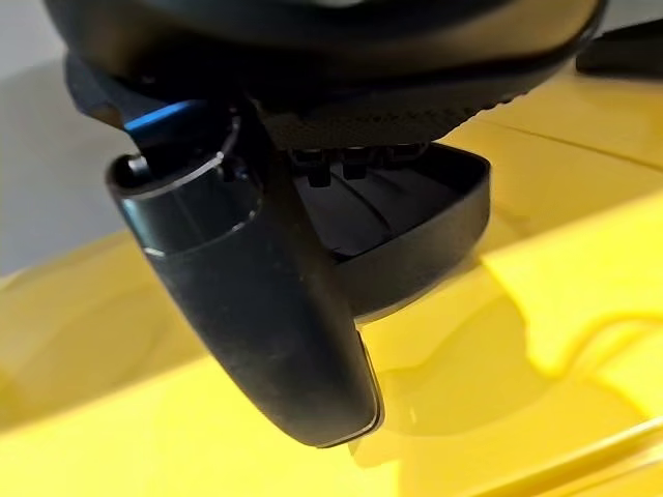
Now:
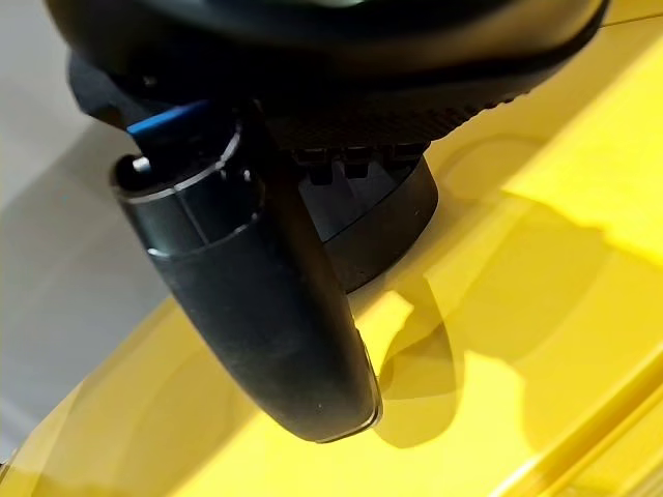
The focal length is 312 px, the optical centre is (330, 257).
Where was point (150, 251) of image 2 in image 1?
on the gripper
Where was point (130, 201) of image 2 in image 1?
on the gripper
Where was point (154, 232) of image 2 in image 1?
on the gripper
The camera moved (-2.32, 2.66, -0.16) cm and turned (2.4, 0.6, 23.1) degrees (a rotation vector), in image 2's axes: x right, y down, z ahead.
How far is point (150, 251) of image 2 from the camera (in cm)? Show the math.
Same point in image 1: it moves with the camera, so can't triangulate
Depth by eye ≈ 5.5 cm
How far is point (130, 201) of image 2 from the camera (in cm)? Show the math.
Same point in image 1: it moves with the camera, so can't triangulate
Depth by eye ≈ 5.1 cm
